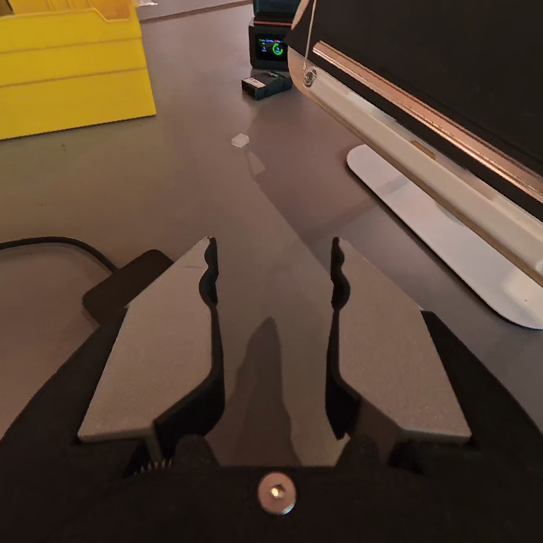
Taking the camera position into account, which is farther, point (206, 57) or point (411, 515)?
point (206, 57)

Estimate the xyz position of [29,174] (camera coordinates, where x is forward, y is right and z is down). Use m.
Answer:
(0.308, -0.227, -0.092)

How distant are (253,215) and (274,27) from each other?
298mm

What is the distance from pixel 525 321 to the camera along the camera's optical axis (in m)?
0.210

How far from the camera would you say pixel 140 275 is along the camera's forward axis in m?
0.224

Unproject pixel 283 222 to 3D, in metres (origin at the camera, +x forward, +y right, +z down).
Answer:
(0.271, 0.010, -0.041)

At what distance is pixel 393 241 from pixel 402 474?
228mm

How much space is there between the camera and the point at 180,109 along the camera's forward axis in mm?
384

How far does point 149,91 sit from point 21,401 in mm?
313

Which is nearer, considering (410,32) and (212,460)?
(212,460)

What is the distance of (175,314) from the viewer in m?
0.091

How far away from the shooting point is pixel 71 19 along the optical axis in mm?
279

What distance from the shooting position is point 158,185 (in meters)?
0.299

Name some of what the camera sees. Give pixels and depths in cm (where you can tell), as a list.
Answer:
- white stand (445, 231): 26.0 cm
- black cord (16, 242)
- switch (123, 281): 22.0 cm

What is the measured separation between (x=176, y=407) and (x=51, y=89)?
14.71 inches

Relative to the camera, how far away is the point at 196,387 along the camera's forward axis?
0.070 meters

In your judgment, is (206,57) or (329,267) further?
(206,57)

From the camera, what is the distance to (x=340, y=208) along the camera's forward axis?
28.1cm
